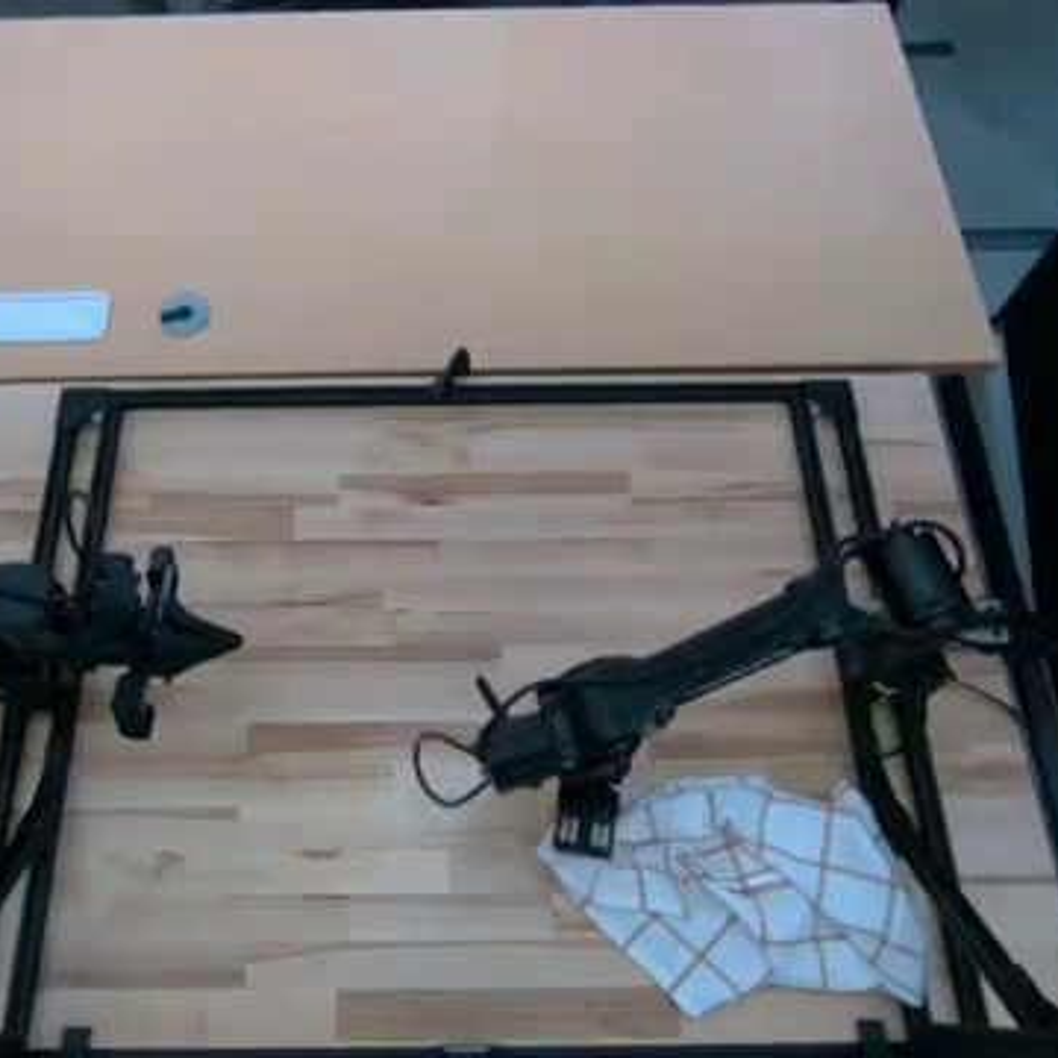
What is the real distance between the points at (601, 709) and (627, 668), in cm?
3.8
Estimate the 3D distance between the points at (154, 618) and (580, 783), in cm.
43.7
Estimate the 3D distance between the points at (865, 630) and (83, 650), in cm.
65.7
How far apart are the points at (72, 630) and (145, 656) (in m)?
0.072
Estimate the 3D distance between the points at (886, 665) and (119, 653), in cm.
72.1
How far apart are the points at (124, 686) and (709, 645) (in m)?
0.493
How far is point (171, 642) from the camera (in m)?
0.858
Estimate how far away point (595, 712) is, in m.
0.733
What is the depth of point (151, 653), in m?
0.849
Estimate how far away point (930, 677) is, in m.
0.898
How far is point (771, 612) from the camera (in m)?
0.679
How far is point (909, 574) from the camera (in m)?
0.677
